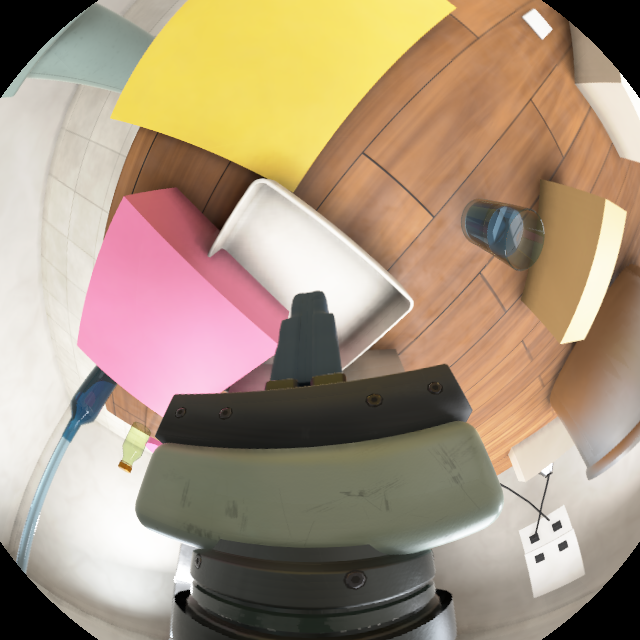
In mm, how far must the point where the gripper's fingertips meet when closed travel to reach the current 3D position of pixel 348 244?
91

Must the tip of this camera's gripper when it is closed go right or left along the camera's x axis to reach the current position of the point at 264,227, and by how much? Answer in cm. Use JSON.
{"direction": "left", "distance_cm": 5.5}

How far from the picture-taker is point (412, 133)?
0.197 m

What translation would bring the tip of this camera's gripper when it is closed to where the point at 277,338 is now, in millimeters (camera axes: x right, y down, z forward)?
(-38, 25, 81)

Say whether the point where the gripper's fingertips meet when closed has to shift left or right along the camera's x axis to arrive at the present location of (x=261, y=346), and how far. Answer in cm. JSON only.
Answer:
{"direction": "left", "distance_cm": 5.4}

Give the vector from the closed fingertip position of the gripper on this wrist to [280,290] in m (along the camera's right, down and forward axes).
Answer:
(-0.042, -0.029, 0.124)

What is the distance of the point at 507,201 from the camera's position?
0.231 meters

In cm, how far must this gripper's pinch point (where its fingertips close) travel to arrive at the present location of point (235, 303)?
9.2

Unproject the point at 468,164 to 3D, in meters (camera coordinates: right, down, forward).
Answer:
(0.190, -0.199, 0.211)

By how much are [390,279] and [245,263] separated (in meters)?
0.162

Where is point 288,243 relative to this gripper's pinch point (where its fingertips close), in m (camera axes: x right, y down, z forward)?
(-0.030, -0.078, 0.094)

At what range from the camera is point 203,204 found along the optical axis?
0.785ft

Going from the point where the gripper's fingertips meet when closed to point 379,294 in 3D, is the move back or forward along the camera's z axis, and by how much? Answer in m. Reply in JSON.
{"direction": "forward", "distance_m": 0.130}

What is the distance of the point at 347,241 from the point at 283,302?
117 mm

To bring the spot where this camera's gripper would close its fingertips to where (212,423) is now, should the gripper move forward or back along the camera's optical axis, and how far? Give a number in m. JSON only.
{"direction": "back", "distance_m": 0.094}

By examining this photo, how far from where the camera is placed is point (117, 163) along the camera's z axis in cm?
71.6

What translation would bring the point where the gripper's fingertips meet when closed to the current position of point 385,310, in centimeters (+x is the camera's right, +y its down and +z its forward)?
(8.7, -0.6, 13.3)

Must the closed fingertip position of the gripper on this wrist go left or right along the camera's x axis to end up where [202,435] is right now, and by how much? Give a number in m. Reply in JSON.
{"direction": "left", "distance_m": 0.029}

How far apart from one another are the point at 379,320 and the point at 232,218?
0.668ft

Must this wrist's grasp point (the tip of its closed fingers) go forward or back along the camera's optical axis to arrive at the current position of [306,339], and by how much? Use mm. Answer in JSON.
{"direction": "back", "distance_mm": 49}
